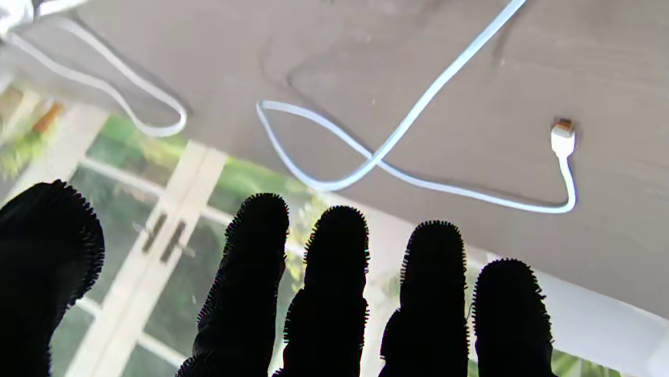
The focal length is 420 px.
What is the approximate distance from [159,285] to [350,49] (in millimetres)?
528

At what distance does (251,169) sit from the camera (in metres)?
0.639

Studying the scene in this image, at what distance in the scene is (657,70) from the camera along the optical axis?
161 millimetres

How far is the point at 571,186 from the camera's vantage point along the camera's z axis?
262 millimetres

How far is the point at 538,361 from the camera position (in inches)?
3.09

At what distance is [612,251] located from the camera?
335 mm

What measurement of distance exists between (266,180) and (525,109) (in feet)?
1.478

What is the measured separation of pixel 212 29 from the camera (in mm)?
283

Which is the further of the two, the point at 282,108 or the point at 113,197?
the point at 113,197

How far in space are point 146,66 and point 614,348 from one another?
577mm

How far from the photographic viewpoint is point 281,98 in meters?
0.345

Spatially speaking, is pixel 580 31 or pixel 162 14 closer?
pixel 580 31

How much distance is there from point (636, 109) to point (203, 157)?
59.5 centimetres

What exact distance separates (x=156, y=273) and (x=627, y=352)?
0.612 m

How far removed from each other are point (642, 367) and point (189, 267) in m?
0.570

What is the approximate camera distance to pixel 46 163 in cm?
71.2

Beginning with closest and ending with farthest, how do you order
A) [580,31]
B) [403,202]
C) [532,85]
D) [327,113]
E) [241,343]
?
1. [241,343]
2. [580,31]
3. [532,85]
4. [327,113]
5. [403,202]

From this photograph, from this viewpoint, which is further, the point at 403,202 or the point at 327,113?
the point at 403,202

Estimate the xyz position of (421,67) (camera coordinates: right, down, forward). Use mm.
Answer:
(44, -63, 221)

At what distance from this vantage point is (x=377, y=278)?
54.8 centimetres

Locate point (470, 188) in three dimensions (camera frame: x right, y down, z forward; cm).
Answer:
(10.8, 0.0, 34.5)

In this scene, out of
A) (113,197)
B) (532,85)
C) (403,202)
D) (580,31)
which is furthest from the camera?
(113,197)

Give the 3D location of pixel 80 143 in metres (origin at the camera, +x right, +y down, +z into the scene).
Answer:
(-0.452, -0.079, 0.712)
